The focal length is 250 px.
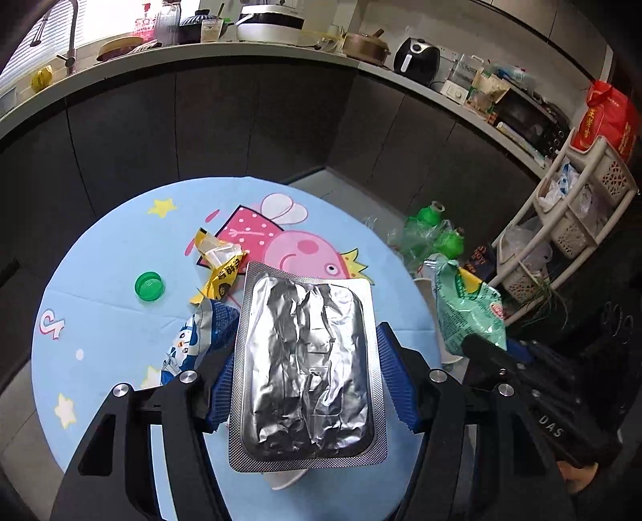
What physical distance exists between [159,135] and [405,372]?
84.7cm

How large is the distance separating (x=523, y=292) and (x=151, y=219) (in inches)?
44.03

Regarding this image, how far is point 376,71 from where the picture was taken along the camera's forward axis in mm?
985

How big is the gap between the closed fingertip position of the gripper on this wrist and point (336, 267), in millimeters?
209

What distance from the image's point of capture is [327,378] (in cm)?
9.5

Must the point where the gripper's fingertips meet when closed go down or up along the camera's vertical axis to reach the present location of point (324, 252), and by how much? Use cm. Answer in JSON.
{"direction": "up", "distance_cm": 5.9}

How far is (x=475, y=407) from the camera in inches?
2.38

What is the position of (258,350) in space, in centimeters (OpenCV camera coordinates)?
(-2.3, 3.3, 9.6)

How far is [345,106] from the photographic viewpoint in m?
1.237

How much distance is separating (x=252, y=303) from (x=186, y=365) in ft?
0.389

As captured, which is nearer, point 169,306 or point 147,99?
point 169,306

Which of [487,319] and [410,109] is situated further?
[410,109]

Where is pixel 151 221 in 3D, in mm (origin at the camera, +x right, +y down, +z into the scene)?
(-243, -71, 305)

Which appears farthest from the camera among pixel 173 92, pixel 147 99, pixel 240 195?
pixel 173 92

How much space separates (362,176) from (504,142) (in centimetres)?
90.7

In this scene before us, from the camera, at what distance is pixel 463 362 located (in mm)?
924

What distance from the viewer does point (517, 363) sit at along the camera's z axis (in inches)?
4.51

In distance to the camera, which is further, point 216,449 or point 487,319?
point 216,449

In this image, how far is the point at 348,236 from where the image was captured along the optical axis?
1.240 feet

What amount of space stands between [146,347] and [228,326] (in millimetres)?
112

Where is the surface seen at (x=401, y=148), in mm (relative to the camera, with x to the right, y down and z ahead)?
(480, -676, 1196)

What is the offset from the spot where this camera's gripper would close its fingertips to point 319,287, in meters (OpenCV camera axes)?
(0.003, -0.026, -0.007)

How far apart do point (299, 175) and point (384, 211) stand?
22.39 inches

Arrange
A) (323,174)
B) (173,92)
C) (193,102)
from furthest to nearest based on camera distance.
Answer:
1. (323,174)
2. (193,102)
3. (173,92)

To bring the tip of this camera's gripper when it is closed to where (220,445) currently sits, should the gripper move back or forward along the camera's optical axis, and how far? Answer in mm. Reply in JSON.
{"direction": "forward", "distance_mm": 42}

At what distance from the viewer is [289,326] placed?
105 mm

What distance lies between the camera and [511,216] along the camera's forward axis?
0.970m
